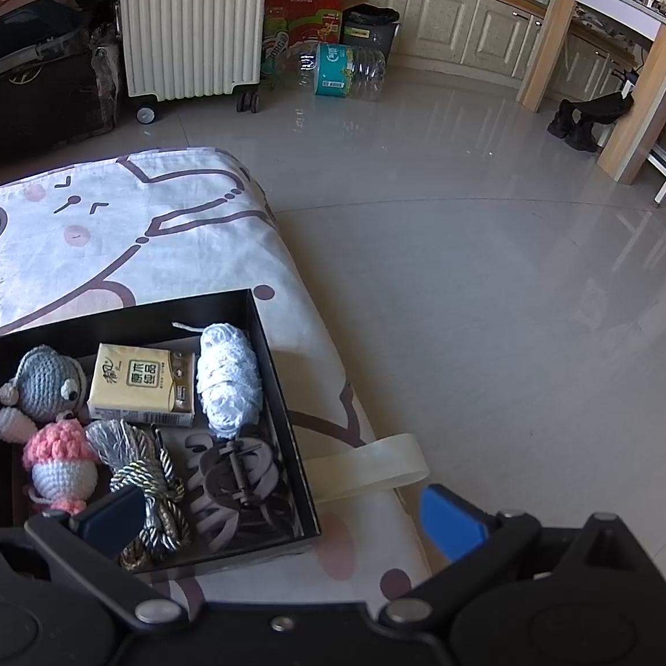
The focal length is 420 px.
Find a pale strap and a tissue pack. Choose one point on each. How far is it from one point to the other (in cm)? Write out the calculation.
Pale strap: at (369, 461), depth: about 30.1 cm
Tissue pack: at (142, 383), depth: about 29.1 cm
Offset across the image: about 17.3 cm
Depth offset = 30.1 - 29.1 = 1.0 cm
Straight-line distance = sqrt(offset across the image^2 + depth offset^2) = sqrt(17.3^2 + 1.0^2) = 17.3 cm
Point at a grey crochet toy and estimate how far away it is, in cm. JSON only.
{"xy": [46, 380], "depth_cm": 26.1}
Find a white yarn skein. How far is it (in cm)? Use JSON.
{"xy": [229, 378], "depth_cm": 28.4}
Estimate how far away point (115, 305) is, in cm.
36.8
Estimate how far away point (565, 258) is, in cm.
78.5
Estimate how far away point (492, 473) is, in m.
0.491
